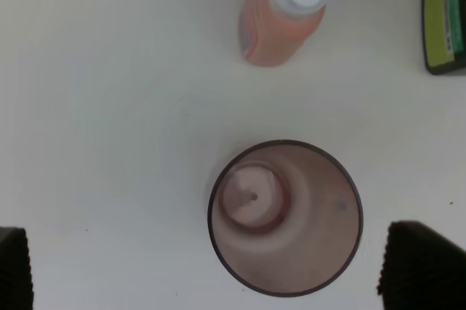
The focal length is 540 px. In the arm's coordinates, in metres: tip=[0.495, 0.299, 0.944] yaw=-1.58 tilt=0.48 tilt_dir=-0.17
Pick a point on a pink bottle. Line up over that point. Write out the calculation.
Pink bottle: pixel (285, 5)
Spot straight below the gripper: (168, 182)
Gap right in the image ≈ 0.047 m
Gap up in the image ≈ 0.082 m
Image right, in the arm's axes = (cos(yaw), sin(yaw)) = (cos(-1.58), sin(-1.58)) = (-0.009, -1.000)
Image up, in the arm's axes = (-sin(yaw), cos(yaw)) = (1.000, -0.009)
Move = gap right × image right + gap up × image up = 0.047 × (-0.009, -1.000) + 0.082 × (1.000, -0.009) = (0.082, -0.048) m
Target = tip + move = (0.495, 0.299) + (0.082, -0.048) = (0.577, 0.251) m
Length of the move = √(0.082² + (-0.048)²) = 0.095 m
Lined up to begin with (within 0.02 m)? 0.095 ≥ 0.02, so no
